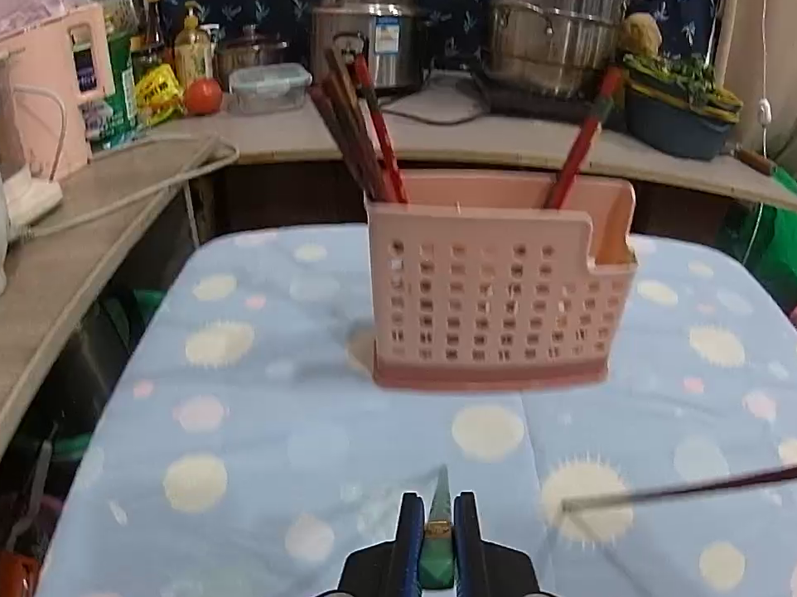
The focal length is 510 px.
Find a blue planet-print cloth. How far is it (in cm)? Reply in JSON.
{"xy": [250, 455], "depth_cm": 32.4}
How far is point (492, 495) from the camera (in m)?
0.314
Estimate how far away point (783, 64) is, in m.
0.905
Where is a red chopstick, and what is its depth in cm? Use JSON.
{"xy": [613, 74], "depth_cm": 28.5}
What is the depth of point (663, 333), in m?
0.444
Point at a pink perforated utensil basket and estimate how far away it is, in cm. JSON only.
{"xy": [494, 291], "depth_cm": 32.3}
